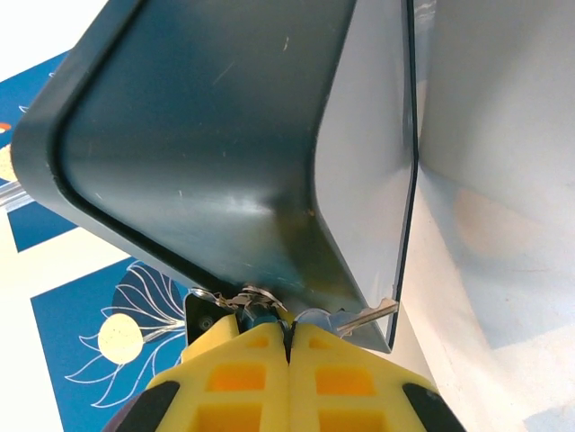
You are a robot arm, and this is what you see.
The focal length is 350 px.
Depth of point 355,416 from the viewer?
Point 355,416 sits about 5.9 cm away.
Could you work out the distance between point 437,69 and point 75,340?
Approximately 85.7 cm.
Estimate the extra distance from the camera to point 452,159 compared with point 314,32.
Point 452,159 sits 10.6 cm further back.
Which one is deeper in the image, point 544,316 or point 448,271?
That would be point 448,271.
Compared with point 75,340, is point 437,69 farther from the camera? (Y/N)
N
